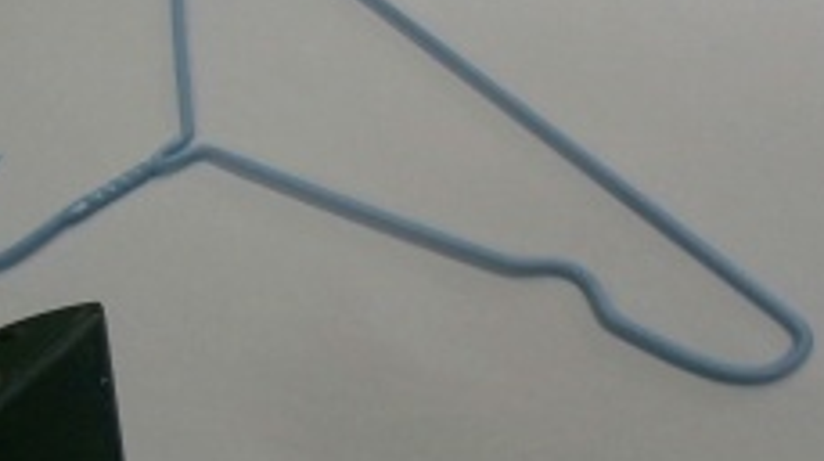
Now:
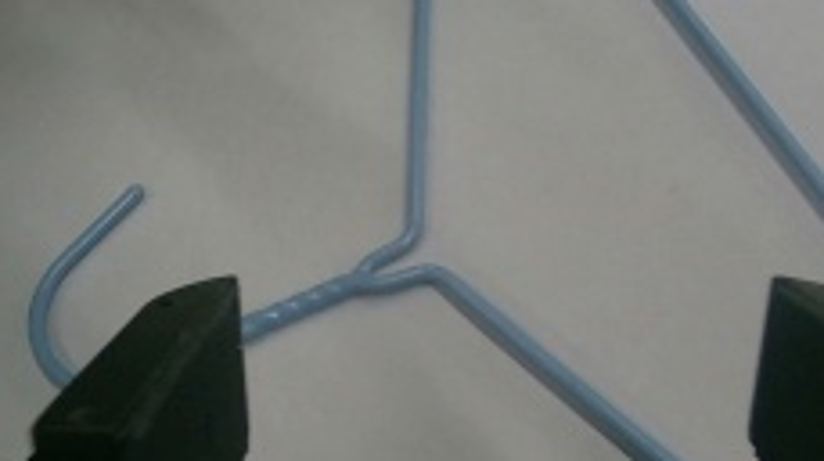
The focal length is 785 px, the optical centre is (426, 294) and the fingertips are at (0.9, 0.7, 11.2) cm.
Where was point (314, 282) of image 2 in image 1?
[124, 170]
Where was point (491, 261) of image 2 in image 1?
[243, 136]
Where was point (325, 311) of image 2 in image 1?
[134, 189]
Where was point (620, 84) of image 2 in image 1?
[320, 30]
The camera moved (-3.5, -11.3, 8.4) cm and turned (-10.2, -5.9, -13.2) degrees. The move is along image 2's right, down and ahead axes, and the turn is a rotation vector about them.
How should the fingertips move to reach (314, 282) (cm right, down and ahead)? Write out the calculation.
Same point in image 1: (124, 170)
Lens distortion: small
With the camera's turn undone = (124, 170) rotated by (10.2, 5.9, 13.2) degrees = (253, -31)
Shift in y = -31 − 282 = -313 px
Pixels from centre = -31 − 294 = -325 px
Depth = (focal length × move down − pixels from centre × move ahead) / shift = (785 × (-11.3) − (-325) × 8.4) / (-313) = (-8870.5 − (-2730)) / (-313) = -6140.5 / (-313) = 19.6 cm
Right of the camera = (x − centre x) × depth / focal length = (314 − 426) × 19.6 / 785 = -2.8 cm
Down from the camera = (y − centre y) × depth / focal length = (282 − 294) × 19.6 / 785 = -0.3 cm
Offset = (right, down, depth) − fingertips = (-2.8, -0.3, 19.6) − (0.9, 0.7, 11.2) = (-3.7, -1.0, 8.4) cm
Is that point where the fingertips would close? no
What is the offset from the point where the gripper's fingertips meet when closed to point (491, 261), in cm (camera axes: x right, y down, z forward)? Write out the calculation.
Same point in image 1: (243, 136)
Lens distortion: small
With the camera's turn undone = (243, 136) rotated by (10.2, 5.9, 13.2) degrees = (377, -42)
Shift in y = -42 − 261 = -303 px
Pixels from centre = -42 − 294 = -336 px
Depth = (focal length × move down − pixels from centre × move ahead) / shift = (785 × (-11.3) − (-336) × 8.4) / (-303) = (-8870.5 − (-2822.4)) / (-303) = -6048.1 / (-303) = 20.0 cm
Right of the camera = (x − centre x) × depth / focal length = (491 − 426) × 20.0 / 785 = 1.7 cm
Down from the camera = (y − centre y) × depth / focal length = (261 − 294) × 20.0 / 785 = -0.8 cm
Offset = (right, down, depth) − fingertips = (1.7, -0.8, 20.0) − (0.9, 0.7, 11.2) = (0.8, -1.5, 8.8) cm
Is that point where the fingertips would close? no
